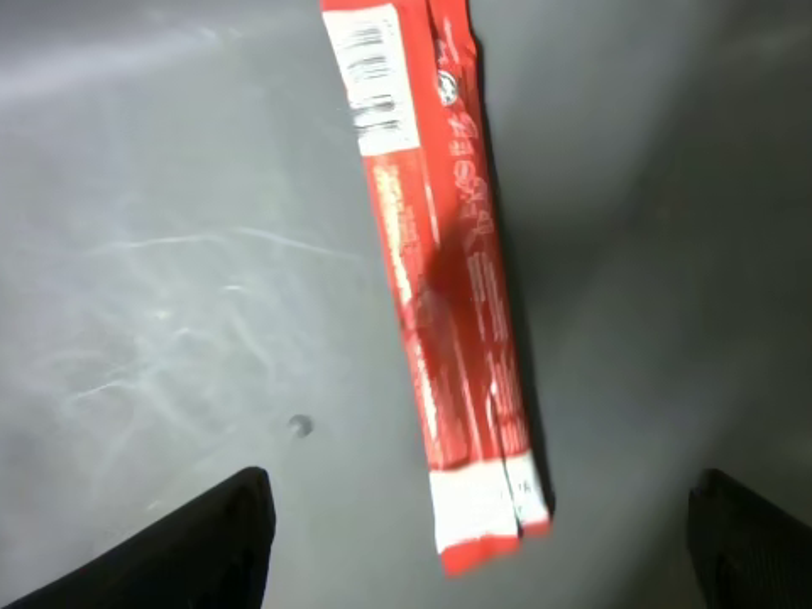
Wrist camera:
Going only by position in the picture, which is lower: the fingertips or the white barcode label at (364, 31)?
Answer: The fingertips are lower in the picture.
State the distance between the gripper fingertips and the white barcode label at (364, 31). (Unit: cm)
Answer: Looks like 10.6 cm.
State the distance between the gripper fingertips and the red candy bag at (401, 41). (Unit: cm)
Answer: Looks like 10.2 cm.
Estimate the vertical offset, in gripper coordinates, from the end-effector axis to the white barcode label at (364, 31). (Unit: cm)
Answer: It's 7.3 cm up.
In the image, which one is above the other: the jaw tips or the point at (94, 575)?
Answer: The jaw tips appear above the point at (94, 575) in the image.
